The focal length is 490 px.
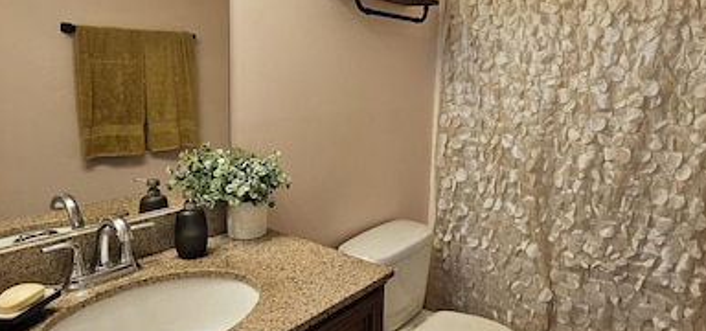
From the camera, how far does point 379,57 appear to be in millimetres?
1926

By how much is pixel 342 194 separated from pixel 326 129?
27cm

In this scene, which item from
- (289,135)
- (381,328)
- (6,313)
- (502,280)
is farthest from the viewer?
(502,280)

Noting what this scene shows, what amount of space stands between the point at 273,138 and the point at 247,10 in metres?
0.41

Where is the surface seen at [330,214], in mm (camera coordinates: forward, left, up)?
(1863, 76, -177)

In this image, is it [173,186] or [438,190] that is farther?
[438,190]

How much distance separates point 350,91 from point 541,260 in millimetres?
1053

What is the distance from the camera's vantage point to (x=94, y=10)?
122 centimetres

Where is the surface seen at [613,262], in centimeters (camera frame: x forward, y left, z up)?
(181, -101, -37)

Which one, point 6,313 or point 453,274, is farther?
point 453,274

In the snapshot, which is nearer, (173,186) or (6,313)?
(6,313)

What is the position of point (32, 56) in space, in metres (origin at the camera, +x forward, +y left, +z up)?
(1.15, 0.70, 0.25)

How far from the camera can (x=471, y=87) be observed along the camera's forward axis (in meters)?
2.08

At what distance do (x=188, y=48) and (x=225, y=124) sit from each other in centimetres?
24

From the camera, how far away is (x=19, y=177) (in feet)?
3.91

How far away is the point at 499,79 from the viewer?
1979 mm

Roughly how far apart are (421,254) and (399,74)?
2.46 ft

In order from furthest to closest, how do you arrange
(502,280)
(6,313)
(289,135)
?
(502,280) > (289,135) > (6,313)

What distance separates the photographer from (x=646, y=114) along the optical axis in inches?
64.8

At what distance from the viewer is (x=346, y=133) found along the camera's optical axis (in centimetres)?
186

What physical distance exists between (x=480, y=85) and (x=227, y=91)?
109 centimetres

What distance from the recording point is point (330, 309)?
1.13m

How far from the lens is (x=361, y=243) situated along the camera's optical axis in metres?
1.86
